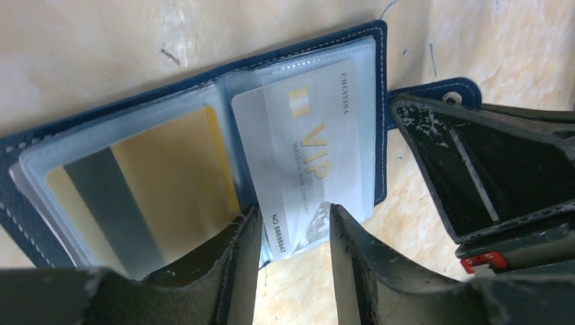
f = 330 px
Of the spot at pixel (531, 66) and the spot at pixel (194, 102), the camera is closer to the spot at pixel (194, 102).
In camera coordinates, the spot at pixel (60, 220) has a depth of 4.1 inches.
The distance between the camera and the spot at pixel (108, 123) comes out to 4.0 inches.
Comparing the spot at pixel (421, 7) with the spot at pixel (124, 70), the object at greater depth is the spot at pixel (421, 7).
